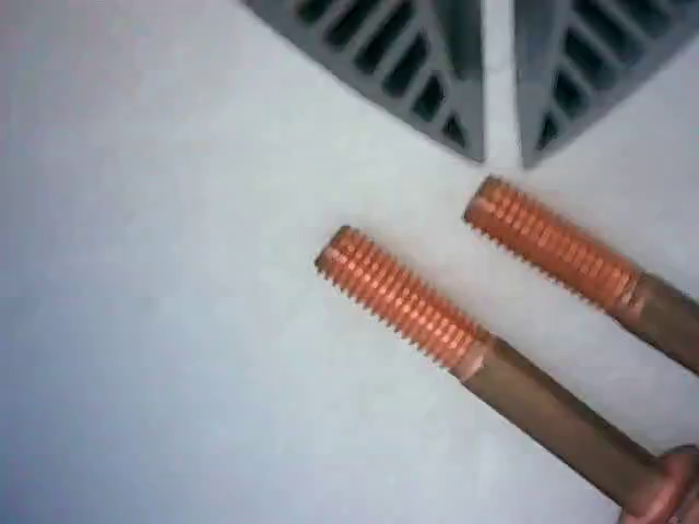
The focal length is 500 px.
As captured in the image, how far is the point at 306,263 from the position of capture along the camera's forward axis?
0.171 m

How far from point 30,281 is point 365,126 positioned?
0.127 meters

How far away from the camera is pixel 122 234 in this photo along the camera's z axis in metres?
0.169

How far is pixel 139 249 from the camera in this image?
0.551 feet

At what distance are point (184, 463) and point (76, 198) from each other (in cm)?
9.5

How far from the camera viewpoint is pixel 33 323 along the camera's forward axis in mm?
159

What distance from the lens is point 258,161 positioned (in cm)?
18.1

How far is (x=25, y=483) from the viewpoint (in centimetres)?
14.7

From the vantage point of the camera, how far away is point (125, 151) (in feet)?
0.580

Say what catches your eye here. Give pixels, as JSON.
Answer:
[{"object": "tip-side bolt", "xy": [568, 255]}, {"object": "headed bolt", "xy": [481, 354]}]

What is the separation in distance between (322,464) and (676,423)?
11.8cm

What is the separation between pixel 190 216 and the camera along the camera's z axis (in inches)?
6.80

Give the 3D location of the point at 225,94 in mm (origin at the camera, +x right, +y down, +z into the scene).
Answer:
(-42, -61, 188)

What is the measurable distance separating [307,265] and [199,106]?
7.3 cm

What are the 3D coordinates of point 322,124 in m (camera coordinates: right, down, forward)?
(-0.006, -0.049, 0.187)
